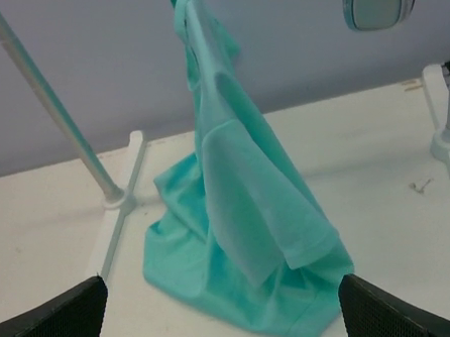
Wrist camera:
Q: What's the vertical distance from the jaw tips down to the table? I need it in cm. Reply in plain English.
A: I'd estimate 34.3 cm.
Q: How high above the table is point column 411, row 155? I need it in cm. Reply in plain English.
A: Its height is 0.0 cm.
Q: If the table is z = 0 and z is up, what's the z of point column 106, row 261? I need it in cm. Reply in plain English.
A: Its height is 1.5 cm.
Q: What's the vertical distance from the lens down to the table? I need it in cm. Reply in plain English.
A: The camera is at 46.3 cm.
